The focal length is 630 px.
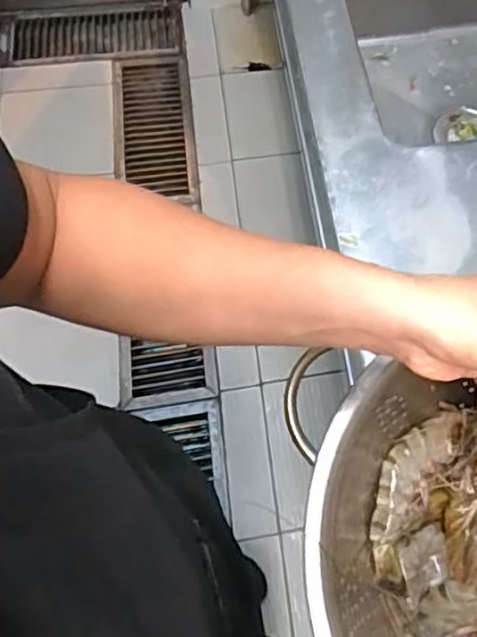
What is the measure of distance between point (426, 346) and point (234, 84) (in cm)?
156.9

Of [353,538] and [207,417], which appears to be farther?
[207,417]

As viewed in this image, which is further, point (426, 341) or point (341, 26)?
point (341, 26)

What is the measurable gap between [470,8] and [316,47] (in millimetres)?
588

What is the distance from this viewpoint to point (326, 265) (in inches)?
13.98

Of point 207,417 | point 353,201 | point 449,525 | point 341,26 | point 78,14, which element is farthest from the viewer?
point 78,14

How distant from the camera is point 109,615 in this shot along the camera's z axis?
260mm

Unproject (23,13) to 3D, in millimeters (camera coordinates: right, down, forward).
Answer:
(-617, -886, 1812)

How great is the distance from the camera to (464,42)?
1.128 m

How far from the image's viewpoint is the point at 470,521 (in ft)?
1.561

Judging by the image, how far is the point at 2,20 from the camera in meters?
1.820

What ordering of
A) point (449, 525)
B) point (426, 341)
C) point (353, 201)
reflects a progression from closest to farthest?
1. point (426, 341)
2. point (449, 525)
3. point (353, 201)

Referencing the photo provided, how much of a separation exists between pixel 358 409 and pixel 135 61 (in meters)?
1.578

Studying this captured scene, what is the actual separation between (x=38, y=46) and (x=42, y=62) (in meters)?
0.106

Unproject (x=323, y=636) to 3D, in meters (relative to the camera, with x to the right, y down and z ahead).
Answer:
(0.052, 0.182, 0.391)

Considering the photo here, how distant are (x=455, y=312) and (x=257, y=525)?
43.61 inches

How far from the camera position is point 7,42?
1808mm

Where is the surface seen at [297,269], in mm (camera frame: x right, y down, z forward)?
(35, -29, 357)

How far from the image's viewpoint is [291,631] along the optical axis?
130.1cm

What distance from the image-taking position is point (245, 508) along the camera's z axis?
137.2cm

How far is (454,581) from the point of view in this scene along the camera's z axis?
47.9 centimetres

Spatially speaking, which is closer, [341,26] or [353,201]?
[353,201]

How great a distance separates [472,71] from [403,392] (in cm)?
87.8
